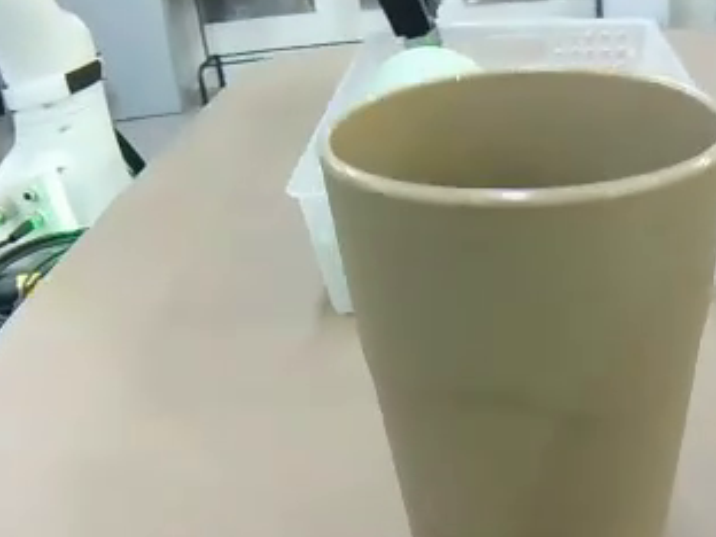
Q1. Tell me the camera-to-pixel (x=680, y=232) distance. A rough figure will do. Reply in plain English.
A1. Measured from the camera, pixel (x=680, y=232) is 14 cm away.

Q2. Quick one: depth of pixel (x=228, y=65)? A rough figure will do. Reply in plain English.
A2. From the lens, pixel (x=228, y=65) is about 436 cm away.

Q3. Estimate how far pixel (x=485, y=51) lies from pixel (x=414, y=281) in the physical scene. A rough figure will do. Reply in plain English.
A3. A string stretched from pixel (x=414, y=281) to pixel (x=485, y=51) would measure 50 cm.

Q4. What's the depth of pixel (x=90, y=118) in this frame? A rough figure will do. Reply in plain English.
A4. The distance between the lens and pixel (x=90, y=118) is 89 cm.

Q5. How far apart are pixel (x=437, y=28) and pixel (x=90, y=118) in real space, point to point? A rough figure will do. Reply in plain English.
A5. distance from pixel (x=437, y=28) to pixel (x=90, y=118) is roughly 47 cm

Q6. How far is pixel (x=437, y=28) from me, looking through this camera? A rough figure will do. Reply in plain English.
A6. The depth of pixel (x=437, y=28) is 58 cm.

